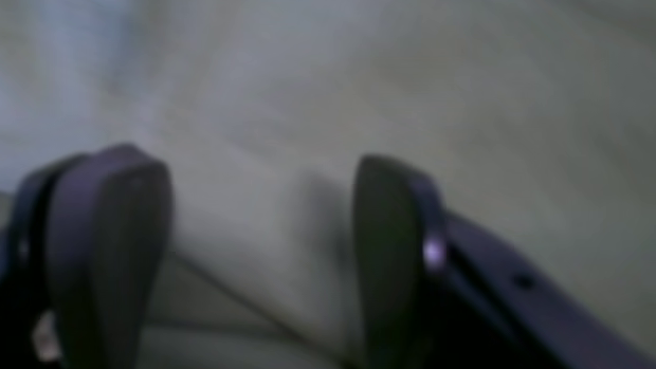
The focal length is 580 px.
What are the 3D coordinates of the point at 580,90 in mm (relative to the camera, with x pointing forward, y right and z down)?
(156, 61, -23)

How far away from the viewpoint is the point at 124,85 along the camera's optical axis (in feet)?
0.434

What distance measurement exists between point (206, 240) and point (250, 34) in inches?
2.18

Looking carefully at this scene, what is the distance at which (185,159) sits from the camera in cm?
11.9

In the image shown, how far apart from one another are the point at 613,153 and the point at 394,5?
64 millimetres

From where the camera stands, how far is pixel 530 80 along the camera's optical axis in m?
0.155

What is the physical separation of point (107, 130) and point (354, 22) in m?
0.066

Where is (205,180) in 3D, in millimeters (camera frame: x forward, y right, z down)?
(118, -25, -1)

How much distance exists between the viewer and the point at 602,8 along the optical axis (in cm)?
16.4

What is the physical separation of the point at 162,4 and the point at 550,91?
0.322 feet

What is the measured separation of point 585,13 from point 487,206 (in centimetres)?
6.1

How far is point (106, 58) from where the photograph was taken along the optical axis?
0.135m

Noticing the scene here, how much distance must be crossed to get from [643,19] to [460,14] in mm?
48

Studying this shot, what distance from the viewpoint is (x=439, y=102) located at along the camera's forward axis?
15.1cm

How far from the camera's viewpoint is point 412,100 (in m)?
0.150

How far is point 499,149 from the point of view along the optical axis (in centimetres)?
14.9

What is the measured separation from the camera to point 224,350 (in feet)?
0.367

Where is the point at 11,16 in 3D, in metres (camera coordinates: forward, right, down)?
(0.127, -0.073, -0.039)
